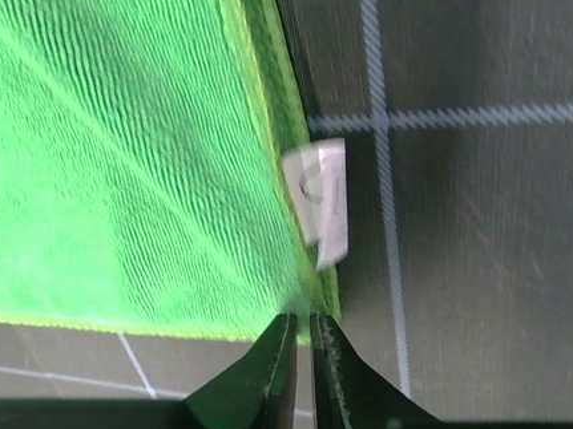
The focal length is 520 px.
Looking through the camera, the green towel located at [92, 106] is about 12 centimeters away.
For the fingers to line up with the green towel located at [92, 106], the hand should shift 5 centimeters to the left.
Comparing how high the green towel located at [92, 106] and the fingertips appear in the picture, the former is higher.
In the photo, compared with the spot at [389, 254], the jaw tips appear lower.
